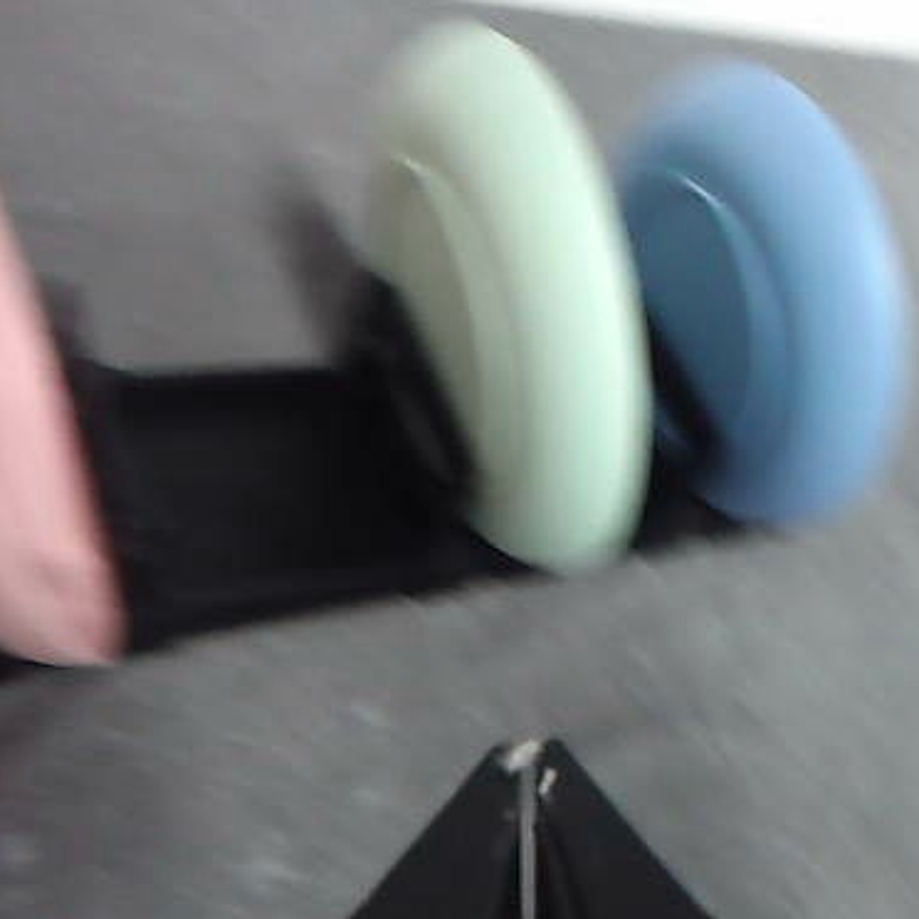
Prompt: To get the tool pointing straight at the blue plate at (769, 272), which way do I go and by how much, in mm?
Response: right 85 millimeters / up 11 millimeters

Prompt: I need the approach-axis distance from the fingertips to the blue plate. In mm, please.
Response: approximately 297 millimeters

